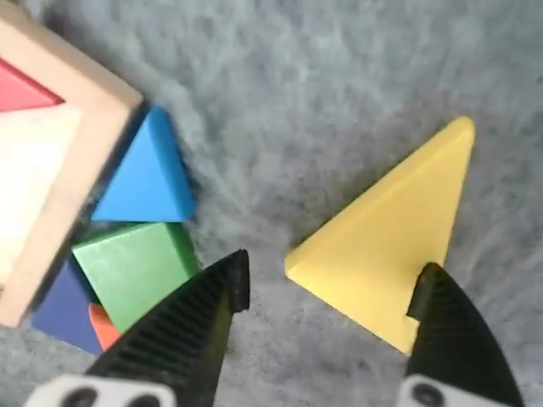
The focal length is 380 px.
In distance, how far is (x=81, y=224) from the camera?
0.130 meters

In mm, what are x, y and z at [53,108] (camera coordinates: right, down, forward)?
(-56, -24, 101)

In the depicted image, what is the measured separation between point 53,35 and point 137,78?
2.2cm

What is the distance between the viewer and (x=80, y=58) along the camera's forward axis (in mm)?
98

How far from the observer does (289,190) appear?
0.116 m

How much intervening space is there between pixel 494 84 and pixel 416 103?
1.8cm

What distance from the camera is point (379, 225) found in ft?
0.359

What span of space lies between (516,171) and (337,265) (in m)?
0.056

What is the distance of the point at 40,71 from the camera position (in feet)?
0.312

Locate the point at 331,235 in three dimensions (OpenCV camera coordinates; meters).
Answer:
(0.019, 0.011, 0.114)

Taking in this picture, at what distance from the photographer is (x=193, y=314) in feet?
0.313

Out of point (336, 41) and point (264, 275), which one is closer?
point (336, 41)

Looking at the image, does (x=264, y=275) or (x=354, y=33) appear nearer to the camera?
(x=354, y=33)

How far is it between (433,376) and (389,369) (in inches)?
3.42

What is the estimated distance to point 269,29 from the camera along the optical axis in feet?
0.304

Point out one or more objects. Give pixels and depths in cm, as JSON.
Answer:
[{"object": "blue triangle", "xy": [144, 178], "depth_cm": 10.9}, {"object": "flat-lying yellow wooden triangle", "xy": [391, 247], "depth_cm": 11.3}]

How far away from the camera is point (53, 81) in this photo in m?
0.096
